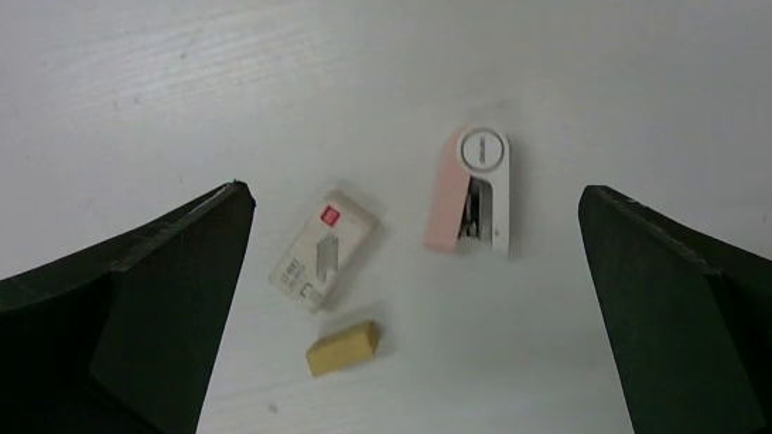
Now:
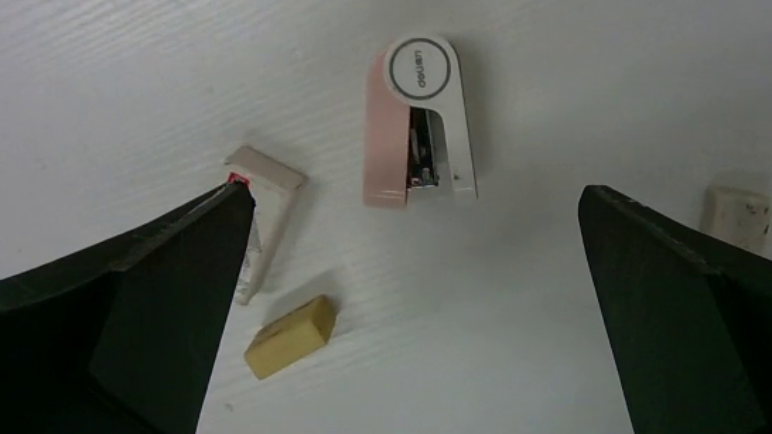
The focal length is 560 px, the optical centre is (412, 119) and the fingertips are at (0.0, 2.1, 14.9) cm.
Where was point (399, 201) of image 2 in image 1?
[450, 247]
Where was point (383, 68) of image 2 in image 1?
[456, 146]
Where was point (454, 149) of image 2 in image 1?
[498, 212]
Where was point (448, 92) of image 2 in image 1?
[500, 169]
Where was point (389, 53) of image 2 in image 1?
[462, 135]
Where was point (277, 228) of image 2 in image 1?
[353, 255]
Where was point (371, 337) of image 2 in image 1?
[411, 357]
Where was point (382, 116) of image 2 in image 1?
[449, 180]
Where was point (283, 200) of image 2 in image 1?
[363, 233]
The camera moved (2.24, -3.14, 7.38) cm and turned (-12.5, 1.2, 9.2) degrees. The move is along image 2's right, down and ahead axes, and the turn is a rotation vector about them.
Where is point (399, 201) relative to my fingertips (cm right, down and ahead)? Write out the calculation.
Same point in image 1: (450, 247)
Lens distortion: small
With the camera's turn undone = (450, 247) rotated by (12.5, -1.2, -9.2) degrees = (447, 117)
Parallax in y = 117 − 201 = -84 px
Pixels from centre = 117 − 119 = -2 px
Depth = (focal length × move down − pixels from centre × move ahead) ÷ parallax = (560 × (-3.14) − (-2) × 7.38) ÷ (-84) = (-1758.4 − (-14.76)) ÷ (-84) = -1743.64 ÷ (-84) = 20.8 cm
Right of the camera = (x − centre x) × depth ÷ focal length = (399 − 412) × 20.8 ÷ 560 = -0.5 cm
Down from the camera = (y − centre y) × depth ÷ focal length = (201 − 119) × 20.8 ÷ 560 = 3.0 cm
From the fingertips = (right, down, depth) − fingertips = (-0.5, 3.0, 20.8) − (0.0, 2.1, 14.9) = (-0.5, 0.9, 5.9) cm
Would the fingertips close on that exact spot? no
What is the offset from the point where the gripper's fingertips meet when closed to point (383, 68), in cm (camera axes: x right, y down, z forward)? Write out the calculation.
Same point in image 1: (456, 146)
Lens distortion: small
With the camera's turn undone = (456, 146) rotated by (12.5, -1.2, -9.2) degrees = (439, 17)
Parallax in x = 439 − 383 = 56 px
Pixels from centre = 439 − 412 = 27 px
Depth = (focal length × move right − pixels from centre × move ahead) ÷ parallax = (560 × 2.24 − 27 × 7.38) ÷ 56 = (1254.4 − 199.26) ÷ 56 = 1055.14 ÷ 56 = 18.8 cm
Right of the camera = (x − centre x) × depth ÷ focal length = (383 − 412) × 18.8 ÷ 560 = -1.0 cm
Down from the camera = (y − centre y) × depth ÷ focal length = (68 − 119) × 18.8 ÷ 560 = -1.7 cm
From the fingertips = (right, down, depth) − fingertips = (-1.0, -1.7, 18.8) − (0.0, 2.1, 14.9) = (-1.0, -3.8, 3.9) cm
Would the fingertips close on that exact spot? no
